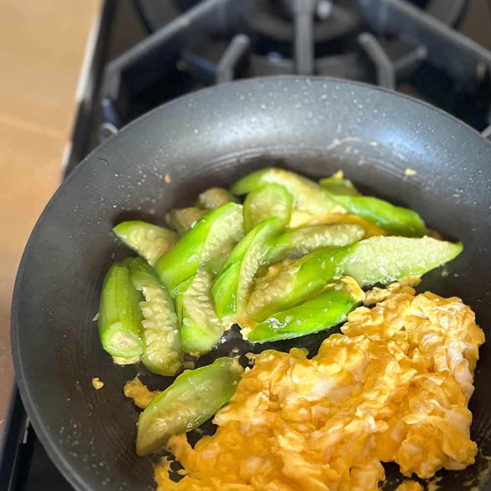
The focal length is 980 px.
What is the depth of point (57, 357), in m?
0.49
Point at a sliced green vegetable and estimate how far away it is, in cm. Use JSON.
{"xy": [396, 258], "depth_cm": 53.4}
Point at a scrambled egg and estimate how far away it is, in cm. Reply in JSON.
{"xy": [338, 423], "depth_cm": 48.3}
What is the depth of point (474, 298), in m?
0.54
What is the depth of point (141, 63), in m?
0.62
